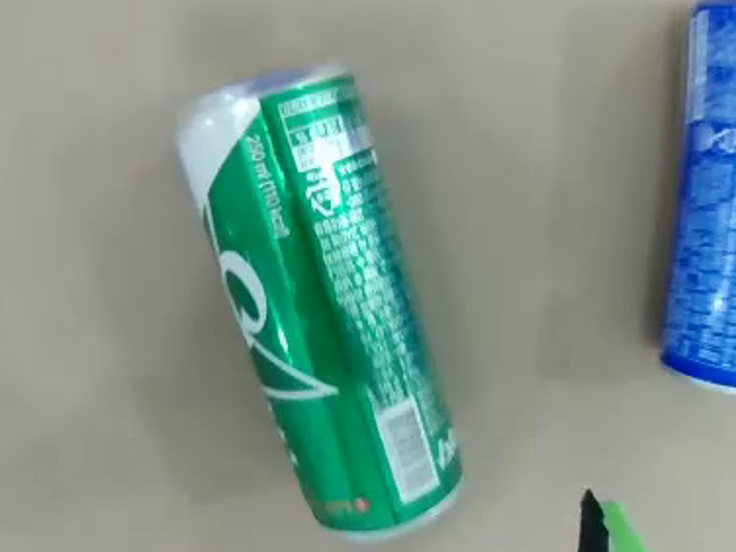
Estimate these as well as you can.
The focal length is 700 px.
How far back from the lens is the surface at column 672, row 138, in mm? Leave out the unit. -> 246
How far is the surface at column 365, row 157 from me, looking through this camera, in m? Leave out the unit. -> 0.192
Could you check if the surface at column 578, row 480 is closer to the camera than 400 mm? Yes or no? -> yes
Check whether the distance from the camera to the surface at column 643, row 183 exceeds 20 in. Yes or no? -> no
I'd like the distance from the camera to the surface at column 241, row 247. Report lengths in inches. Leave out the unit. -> 7.3
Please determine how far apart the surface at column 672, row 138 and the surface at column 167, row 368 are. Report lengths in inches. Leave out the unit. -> 7.9
